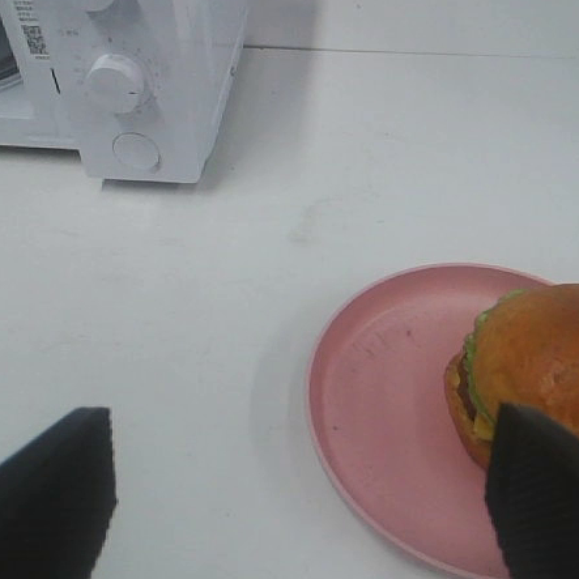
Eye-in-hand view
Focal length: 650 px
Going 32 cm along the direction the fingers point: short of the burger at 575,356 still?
No
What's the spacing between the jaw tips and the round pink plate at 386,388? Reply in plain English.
The gap between the jaw tips and the round pink plate at 386,388 is about 29.8 cm.
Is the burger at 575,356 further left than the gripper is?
No
